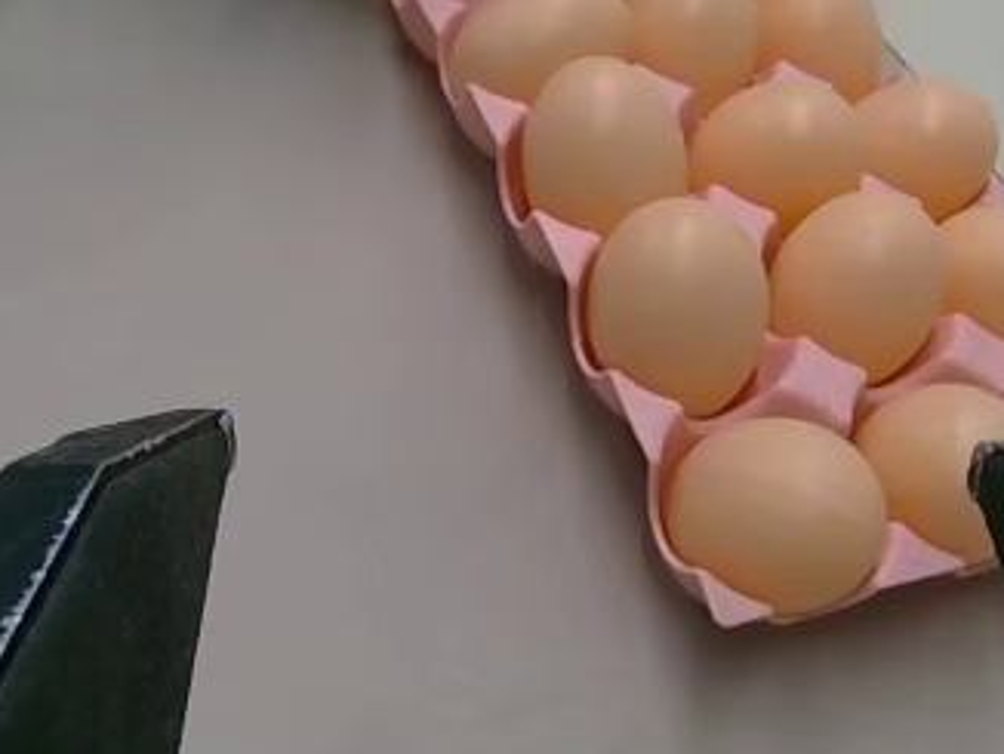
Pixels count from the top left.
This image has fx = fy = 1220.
With columns numbered from the right edge, is the column shift that would bring the smooth tan-orange oval egg at 771,506 to the centre positive or negative?
positive

What sign is the smooth tan-orange oval egg at 771,506's horizontal offset from centre if rightward counts as positive, positive or negative?
positive

Which side of the egg carton at 799,383 do I nudge, right or left, so it ends up closer to the middle of the image?
right

